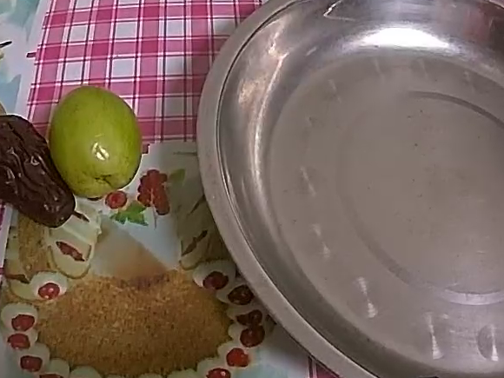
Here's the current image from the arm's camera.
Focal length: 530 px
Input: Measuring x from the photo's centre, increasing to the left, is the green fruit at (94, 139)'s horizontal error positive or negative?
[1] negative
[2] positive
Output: 2
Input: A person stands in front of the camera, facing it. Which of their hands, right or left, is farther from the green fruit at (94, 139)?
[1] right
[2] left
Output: 2
